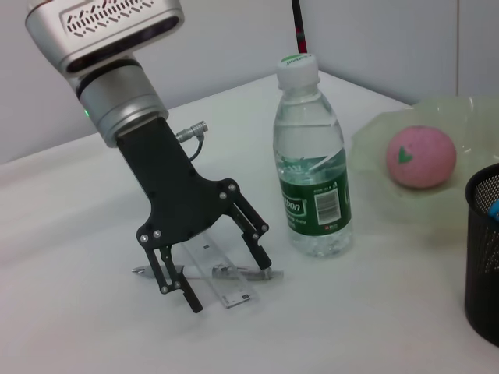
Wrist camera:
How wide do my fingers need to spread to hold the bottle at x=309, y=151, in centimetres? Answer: approx. 5.8 centimetres
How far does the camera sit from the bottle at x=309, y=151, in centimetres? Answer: approx. 37.7 centimetres
